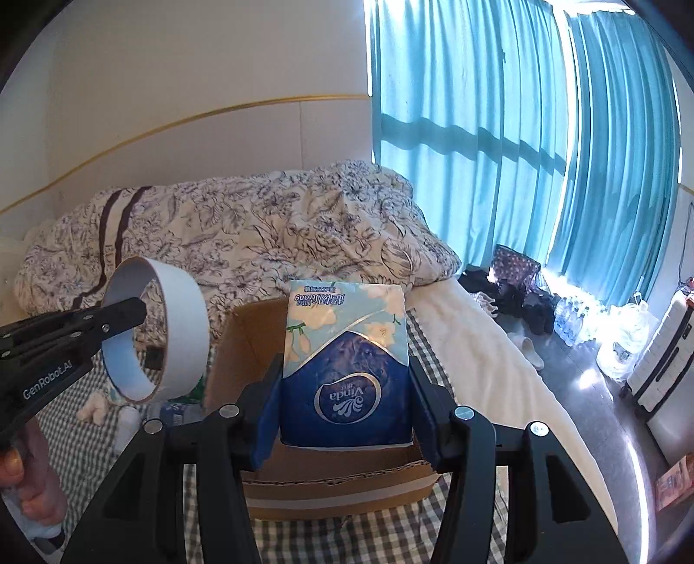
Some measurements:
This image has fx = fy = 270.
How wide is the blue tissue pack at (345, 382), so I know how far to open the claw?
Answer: 0.049 m.
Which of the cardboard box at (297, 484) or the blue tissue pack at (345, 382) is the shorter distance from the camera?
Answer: The blue tissue pack.
